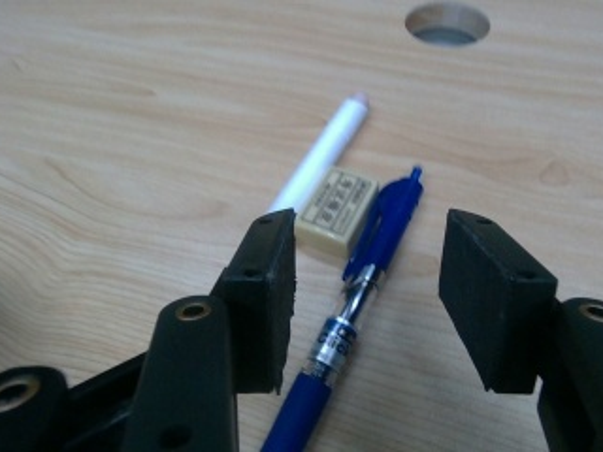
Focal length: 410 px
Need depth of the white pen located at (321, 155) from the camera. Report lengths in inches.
Somewhere near 6.9 inches.
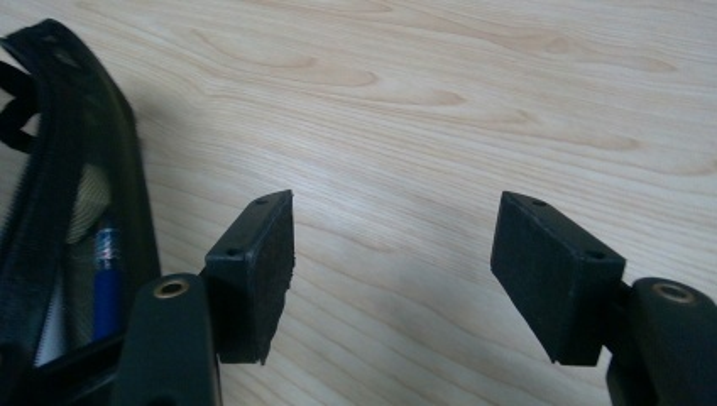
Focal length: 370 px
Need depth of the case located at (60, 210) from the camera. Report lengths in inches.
Somewhere near 4.1 inches.
